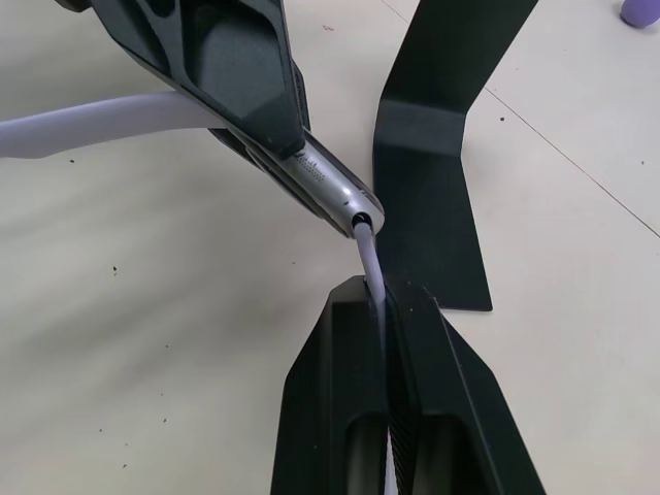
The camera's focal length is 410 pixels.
**Question:** Need to know the nearer one: the surface at (x=635, y=203) or the surface at (x=135, y=442).
**Answer:** the surface at (x=135, y=442)

